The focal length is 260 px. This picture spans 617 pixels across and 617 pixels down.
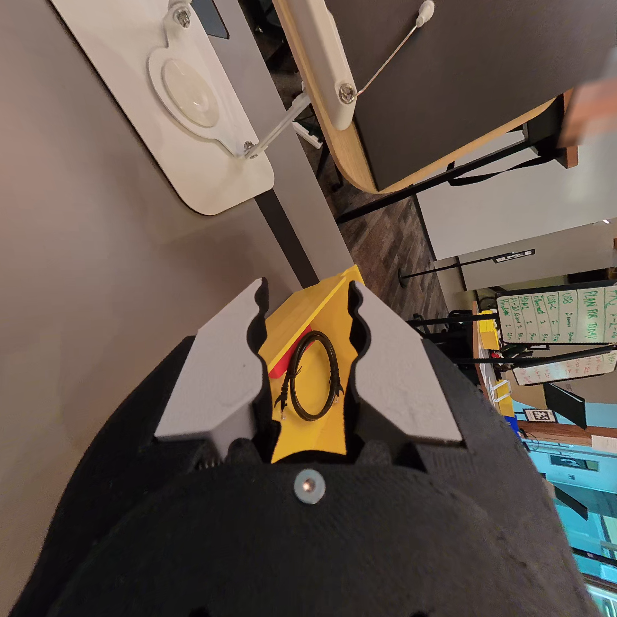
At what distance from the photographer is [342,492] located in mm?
49

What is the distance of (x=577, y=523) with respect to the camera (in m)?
4.477

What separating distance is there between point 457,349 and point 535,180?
9.232 ft

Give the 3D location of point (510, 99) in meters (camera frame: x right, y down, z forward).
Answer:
(0.173, -0.179, 0.222)

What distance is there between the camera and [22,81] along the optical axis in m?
0.180

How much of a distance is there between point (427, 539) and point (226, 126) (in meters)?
0.391

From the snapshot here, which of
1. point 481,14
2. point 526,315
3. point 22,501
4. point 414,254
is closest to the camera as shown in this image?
point 22,501

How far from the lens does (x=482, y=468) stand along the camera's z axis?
56 mm

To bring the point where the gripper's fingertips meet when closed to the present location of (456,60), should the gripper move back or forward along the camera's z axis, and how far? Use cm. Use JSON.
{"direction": "forward", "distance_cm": 5.0}

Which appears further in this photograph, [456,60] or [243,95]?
[243,95]

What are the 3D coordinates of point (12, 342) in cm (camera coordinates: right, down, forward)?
(-18.1, 2.1, 15.9)

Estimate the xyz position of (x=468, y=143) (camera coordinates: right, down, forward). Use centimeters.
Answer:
(13.9, -14.4, 22.5)

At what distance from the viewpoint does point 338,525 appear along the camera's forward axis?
0.146 ft

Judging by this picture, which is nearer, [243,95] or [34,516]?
[34,516]

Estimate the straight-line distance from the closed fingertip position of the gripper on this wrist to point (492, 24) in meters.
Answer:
0.257

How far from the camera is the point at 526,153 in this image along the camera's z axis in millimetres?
2944

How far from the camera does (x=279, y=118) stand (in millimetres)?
414

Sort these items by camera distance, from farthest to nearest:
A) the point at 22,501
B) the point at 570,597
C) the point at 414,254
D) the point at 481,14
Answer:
the point at 414,254, the point at 481,14, the point at 22,501, the point at 570,597

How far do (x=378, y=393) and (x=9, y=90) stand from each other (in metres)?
0.297

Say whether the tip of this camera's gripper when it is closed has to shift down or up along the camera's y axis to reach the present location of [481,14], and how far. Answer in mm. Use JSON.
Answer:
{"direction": "up", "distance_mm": 211}

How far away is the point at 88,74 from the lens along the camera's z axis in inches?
8.37

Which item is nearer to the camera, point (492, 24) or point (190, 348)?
point (190, 348)

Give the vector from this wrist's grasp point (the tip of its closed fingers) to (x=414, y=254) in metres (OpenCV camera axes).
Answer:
(1.518, -0.762, 3.559)

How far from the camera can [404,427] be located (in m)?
0.064

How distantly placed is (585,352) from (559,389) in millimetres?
1179

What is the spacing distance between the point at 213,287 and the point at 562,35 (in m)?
0.387

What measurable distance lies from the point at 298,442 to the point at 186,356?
0.300 m
